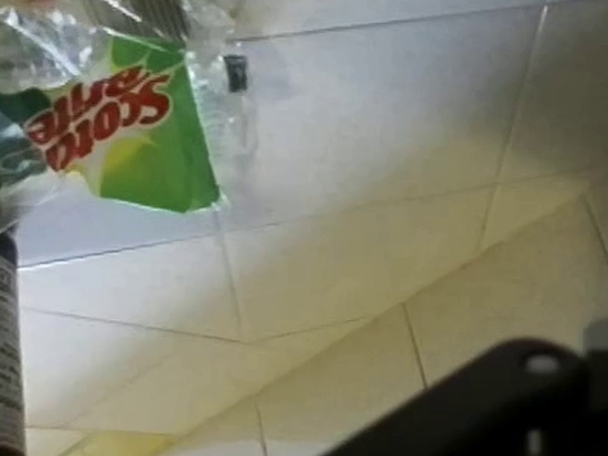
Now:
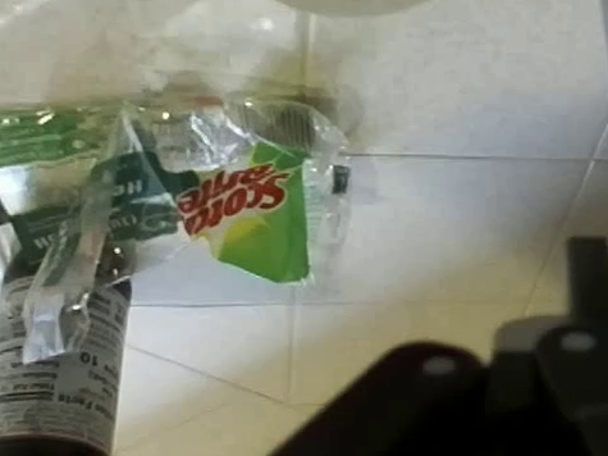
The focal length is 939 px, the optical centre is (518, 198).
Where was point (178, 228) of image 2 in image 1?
[44, 165]
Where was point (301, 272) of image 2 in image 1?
[209, 195]
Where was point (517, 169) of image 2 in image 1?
[456, 29]
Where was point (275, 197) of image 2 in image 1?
[158, 108]
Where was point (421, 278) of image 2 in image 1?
[365, 179]
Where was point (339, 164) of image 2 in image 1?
[231, 53]
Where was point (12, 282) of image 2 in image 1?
out of view
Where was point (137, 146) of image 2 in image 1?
out of view
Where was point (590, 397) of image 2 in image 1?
on the gripper
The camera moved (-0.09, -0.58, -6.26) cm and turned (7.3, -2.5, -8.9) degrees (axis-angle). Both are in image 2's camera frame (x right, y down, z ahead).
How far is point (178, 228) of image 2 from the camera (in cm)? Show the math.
In image 1: (44, 165)
Lens distortion: small
Without the rotation = (44, 165) rotated by (-7.3, 2.5, 8.9) degrees = (96, 215)
Shift in x = 96 - 178 = -82 px
Pixels from centre = 96 - 518 = -422 px
Depth = (focal length × move right - pixels from centre × move ahead) / shift = (939 × (-0.09) - (-422) × (-6.26)) / (-82) = (-84.51 - 2641.72) / (-82) = -2726.23 / (-82) = 33.2 cm
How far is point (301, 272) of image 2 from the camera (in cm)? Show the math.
In image 1: (209, 195)
Lens distortion: small
Without the rotation = (209, 195) rotated by (-7.3, 2.5, 8.9) degrees = (247, 270)
Shift in x = 247 - 301 = -54 px
Pixels from centre = 247 - 518 = -271 px
Depth = (focal length × move right - pixels from centre × move ahead) / shift = (939 × (-0.09) - (-271) × (-6.26)) / (-54) = (-84.51 - 1696.46) / (-54) = -1780.97 / (-54) = 33.0 cm
